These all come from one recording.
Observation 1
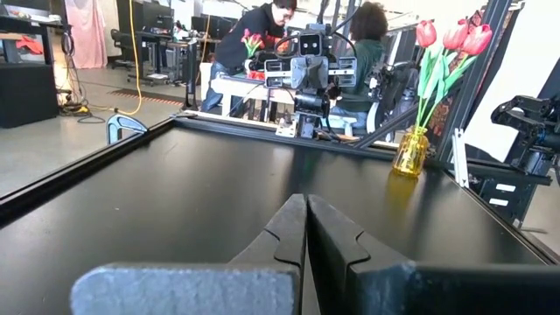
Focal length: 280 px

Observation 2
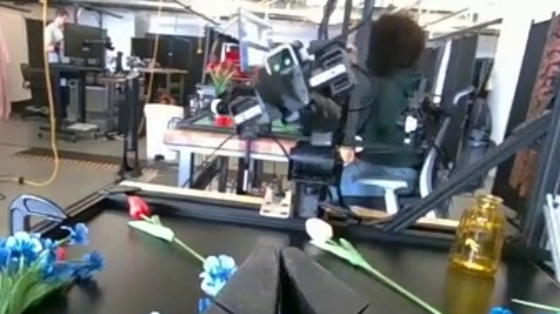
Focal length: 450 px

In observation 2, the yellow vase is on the right.
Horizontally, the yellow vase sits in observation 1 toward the right.
